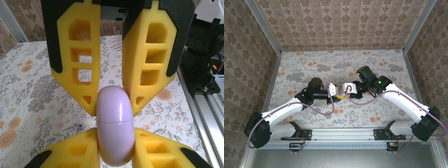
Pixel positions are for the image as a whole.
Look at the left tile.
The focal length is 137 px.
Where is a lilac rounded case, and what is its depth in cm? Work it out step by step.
Location: (115, 130)
Edges: (97, 127), (133, 124)
Size in pixels = √((133 - 97)² + (127 - 124)²) = 36 px
Actual size ≈ 1.9 cm
Depth = focal length · actual size / size in pixels = 137 · 1.9 / 36 = 7.2 cm
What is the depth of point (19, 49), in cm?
63.5
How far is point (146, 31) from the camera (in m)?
0.07
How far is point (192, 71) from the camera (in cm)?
38.3
